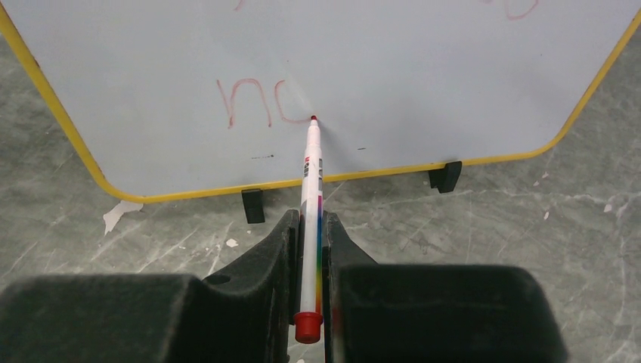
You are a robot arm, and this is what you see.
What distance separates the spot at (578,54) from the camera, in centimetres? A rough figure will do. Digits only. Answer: 21
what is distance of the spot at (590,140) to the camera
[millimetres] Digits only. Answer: 338
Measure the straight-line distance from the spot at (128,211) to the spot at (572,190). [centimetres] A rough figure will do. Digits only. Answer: 40
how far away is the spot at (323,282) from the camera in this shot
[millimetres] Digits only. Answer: 114
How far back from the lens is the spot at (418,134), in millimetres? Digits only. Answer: 228
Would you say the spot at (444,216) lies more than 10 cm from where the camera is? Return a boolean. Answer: True
